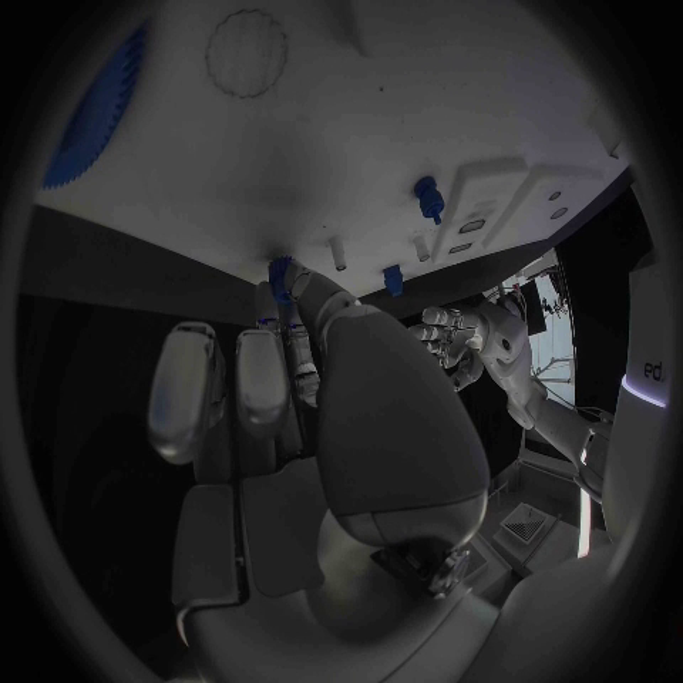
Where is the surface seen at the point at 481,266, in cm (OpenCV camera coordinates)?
(24.9, -10.3, 26.6)

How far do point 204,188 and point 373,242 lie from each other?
0.123 m

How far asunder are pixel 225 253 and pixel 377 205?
9.8 centimetres

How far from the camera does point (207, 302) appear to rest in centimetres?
16.0

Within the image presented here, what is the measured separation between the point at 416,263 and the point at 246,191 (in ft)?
0.618

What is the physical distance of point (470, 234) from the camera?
0.138 m

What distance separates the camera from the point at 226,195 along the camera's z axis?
0.225ft

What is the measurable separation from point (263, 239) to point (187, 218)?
0.047 meters

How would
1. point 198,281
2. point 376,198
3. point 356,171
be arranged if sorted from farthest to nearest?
1. point 198,281
2. point 376,198
3. point 356,171

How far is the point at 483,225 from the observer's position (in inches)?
4.93

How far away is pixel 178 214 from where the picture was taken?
0.208ft

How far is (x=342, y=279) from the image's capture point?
20.0cm

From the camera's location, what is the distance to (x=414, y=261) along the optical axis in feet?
0.644

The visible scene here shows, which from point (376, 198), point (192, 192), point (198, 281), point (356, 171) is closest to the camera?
point (192, 192)

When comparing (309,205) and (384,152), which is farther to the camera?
(309,205)

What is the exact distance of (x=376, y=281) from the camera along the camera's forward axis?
0.230m

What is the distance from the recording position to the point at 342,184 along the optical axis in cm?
8.5

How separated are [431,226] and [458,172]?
55 mm

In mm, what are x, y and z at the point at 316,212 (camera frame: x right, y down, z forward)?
(-11, -59, 100)

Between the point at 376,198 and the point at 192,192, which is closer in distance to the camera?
the point at 192,192

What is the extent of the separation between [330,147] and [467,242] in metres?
0.159

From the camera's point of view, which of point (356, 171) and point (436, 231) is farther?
point (436, 231)

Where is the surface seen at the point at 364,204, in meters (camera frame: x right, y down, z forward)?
(0.017, -0.065, 0.103)
